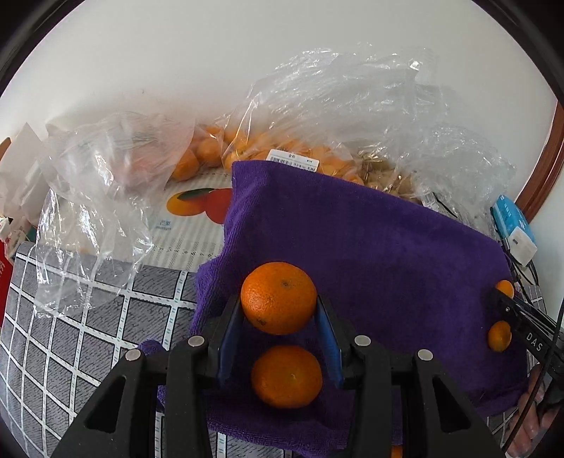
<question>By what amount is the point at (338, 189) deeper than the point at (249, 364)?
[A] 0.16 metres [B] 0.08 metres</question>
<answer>[B]</answer>
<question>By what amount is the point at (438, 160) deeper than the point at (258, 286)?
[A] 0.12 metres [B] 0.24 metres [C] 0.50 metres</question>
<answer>[A]</answer>
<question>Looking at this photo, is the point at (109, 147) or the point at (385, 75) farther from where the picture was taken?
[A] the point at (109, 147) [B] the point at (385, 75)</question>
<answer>[B]</answer>
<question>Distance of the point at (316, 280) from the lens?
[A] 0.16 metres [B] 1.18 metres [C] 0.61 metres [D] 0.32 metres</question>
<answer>[A]</answer>
